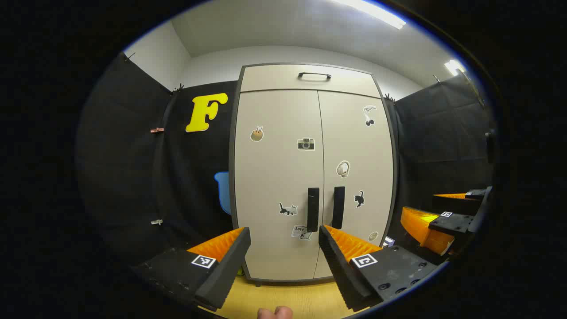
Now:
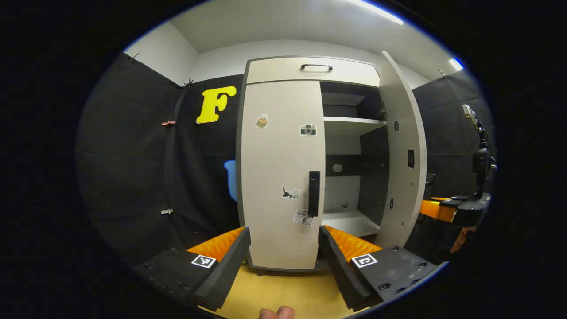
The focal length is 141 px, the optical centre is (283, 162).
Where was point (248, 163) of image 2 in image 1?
[242, 177]
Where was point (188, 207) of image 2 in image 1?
[178, 218]
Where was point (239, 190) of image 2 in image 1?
[233, 203]
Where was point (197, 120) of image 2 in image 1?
[187, 129]
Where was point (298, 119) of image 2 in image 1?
[296, 132]
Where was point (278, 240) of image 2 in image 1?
[276, 256]
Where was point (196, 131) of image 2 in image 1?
[185, 140]
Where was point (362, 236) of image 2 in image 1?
hidden
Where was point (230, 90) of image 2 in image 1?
[221, 97]
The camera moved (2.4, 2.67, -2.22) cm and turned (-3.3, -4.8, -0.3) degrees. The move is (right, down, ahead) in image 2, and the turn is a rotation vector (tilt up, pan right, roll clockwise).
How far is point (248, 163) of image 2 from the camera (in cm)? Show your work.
Match in image 1: (242, 177)
Lens distortion: small
Corrected for the turn = (242, 177) rotated by (3.3, 4.8, 0.3) degrees = (255, 168)
Disparity in x = 255 - 248 = 7 px, too small to triangulate
Depth by eye ≈ 41.9 cm
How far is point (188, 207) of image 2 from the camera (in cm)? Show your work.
Match in image 1: (178, 218)
Lens distortion: too large to triangulate
Depth by eye ≈ 82.3 cm
